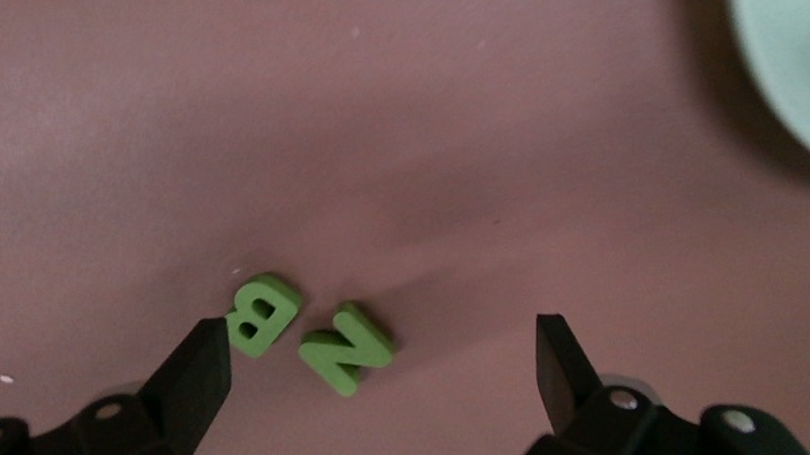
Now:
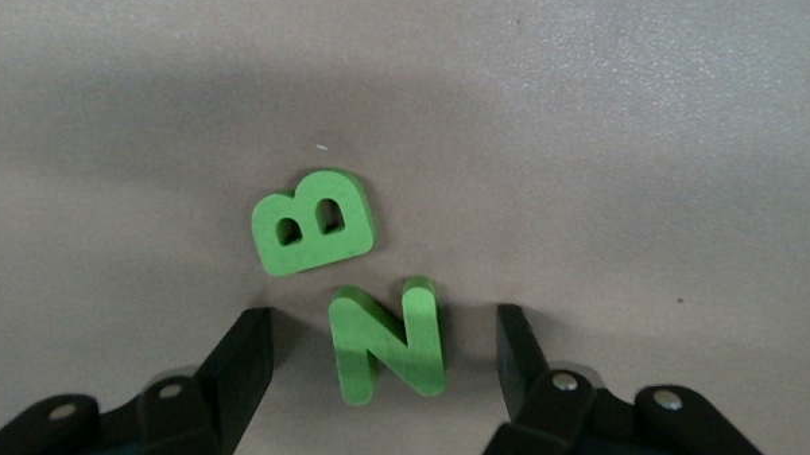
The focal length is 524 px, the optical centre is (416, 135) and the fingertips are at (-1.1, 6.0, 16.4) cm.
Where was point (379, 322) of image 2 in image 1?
[331, 344]
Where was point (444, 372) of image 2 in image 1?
[387, 345]
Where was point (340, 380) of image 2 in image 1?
[332, 387]
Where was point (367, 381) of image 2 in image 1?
[347, 378]
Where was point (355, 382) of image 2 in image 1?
[341, 383]
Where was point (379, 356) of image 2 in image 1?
[344, 361]
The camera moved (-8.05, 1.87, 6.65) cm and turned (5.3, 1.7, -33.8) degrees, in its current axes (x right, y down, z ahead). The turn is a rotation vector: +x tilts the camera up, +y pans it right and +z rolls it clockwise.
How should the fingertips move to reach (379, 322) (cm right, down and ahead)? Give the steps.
In image 1: (331, 344)
Lens distortion: small
With the camera's turn undone = (331, 344) rotated by (-5.3, -1.7, 33.8) degrees = (191, 309)
Shift in x = 191 - 379 = -188 px
Pixels from centre = 191 - 416 = -225 px
Depth = (focal length * move right - pixels from centre * move ahead) / shift = (524 * (-8.05) - (-225) * 6.65) / (-188) = (-4218.2 - (-1496.25)) / (-188) = -2721.95 / (-188) = 14.5 cm
Right of the camera = (x - centre x) * depth / focal length = (379 - 416) * 14.5 / 524 = -1.0 cm
Down from the camera = (y - centre y) * depth / focal length = (322 - 135) * 14.5 / 524 = 5.2 cm
Offset = (right, down, depth) - fingertips = (-1.0, 5.2, 14.5) - (-1.1, 6.0, 16.4) = (0.1, -0.8, -1.9) cm
Between the fingers? yes
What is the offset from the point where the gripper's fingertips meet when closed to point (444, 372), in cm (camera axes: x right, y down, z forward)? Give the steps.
In image 1: (387, 345)
Lens distortion: small
With the camera's turn undone = (387, 345) rotated by (-5.3, -1.7, 33.8) degrees = (239, 343)
Shift in x = 239 - 444 = -205 px
Pixels from centre = 239 - 416 = -177 px
Depth = (focal length * move right - pixels from centre * move ahead) / shift = (524 * (-8.05) - (-177) * 6.65) / (-205) = (-4218.2 - (-1177.05)) / (-205) = -3041.15 / (-205) = 14.8 cm
Right of the camera = (x - centre x) * depth / focal length = (444 - 416) * 14.8 / 524 = 0.8 cm
Down from the camera = (y - centre y) * depth / focal length = (372 - 135) * 14.8 / 524 = 6.7 cm
Offset = (right, down, depth) - fingertips = (0.8, 6.7, 14.8) - (-1.1, 6.0, 16.4) = (1.9, 0.7, -1.6) cm
Between the fingers? yes
